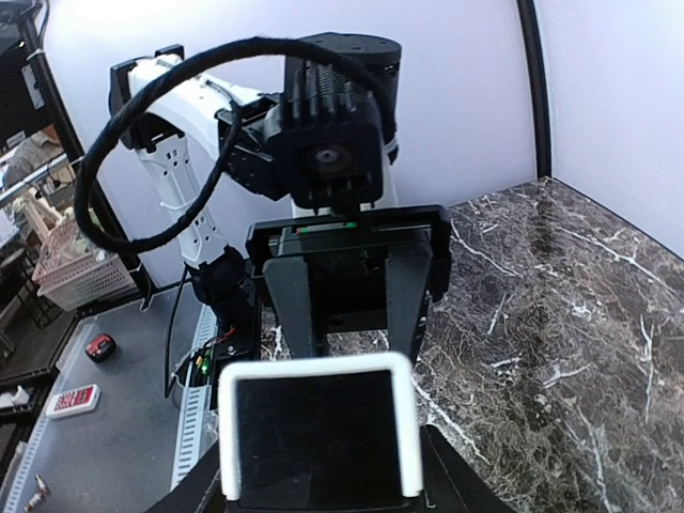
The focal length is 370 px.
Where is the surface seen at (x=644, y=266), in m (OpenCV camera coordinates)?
(0.504, 0.015, 0.441)

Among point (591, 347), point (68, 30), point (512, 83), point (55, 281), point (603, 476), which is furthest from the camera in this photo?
point (55, 281)

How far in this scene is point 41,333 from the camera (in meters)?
2.446

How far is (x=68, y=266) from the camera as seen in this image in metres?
0.758

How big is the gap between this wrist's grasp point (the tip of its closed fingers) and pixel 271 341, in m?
0.488

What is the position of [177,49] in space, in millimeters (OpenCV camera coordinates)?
(-183, -247, 362)

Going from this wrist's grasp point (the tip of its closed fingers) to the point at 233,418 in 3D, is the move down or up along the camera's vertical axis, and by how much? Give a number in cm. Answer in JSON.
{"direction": "up", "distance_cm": 2.3}

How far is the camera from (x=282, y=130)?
10.4cm

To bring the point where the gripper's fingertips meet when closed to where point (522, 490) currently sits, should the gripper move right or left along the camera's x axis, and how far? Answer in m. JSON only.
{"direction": "right", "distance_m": 0.184}

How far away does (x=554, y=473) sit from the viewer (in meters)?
0.273

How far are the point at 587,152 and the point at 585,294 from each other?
1.247 ft

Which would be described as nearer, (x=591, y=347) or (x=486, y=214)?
(x=591, y=347)

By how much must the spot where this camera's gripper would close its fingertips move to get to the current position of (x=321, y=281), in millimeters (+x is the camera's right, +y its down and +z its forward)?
(-6, -40, 87)

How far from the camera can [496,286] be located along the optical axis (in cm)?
52.3

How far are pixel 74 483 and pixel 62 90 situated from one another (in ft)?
2.343

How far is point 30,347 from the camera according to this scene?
2310mm

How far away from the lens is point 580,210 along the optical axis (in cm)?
61.7

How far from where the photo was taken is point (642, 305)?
0.389 meters

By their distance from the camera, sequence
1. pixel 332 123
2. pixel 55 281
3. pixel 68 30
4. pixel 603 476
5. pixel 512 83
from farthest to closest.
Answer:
pixel 55 281
pixel 512 83
pixel 68 30
pixel 603 476
pixel 332 123

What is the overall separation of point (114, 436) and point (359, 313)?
0.503 m

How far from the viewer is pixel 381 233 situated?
0.166 meters

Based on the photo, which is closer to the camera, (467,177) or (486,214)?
(486,214)

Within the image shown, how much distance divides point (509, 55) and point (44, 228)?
1488mm

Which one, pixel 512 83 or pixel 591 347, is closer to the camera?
pixel 591 347

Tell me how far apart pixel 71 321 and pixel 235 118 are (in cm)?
89.0

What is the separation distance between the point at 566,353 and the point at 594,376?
50mm

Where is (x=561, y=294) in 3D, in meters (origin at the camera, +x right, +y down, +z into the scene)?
(0.337, 0.054, 0.465)
